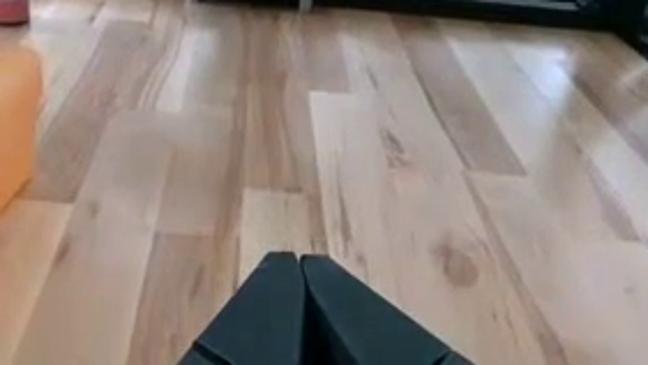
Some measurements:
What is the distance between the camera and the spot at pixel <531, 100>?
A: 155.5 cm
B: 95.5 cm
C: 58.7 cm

C

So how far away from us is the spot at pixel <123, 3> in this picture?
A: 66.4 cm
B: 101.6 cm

A

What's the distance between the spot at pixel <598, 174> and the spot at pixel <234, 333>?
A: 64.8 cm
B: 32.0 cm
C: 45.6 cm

C

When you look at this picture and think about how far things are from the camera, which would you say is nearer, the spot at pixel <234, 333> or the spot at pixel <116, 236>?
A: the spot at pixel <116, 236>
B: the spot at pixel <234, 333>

B

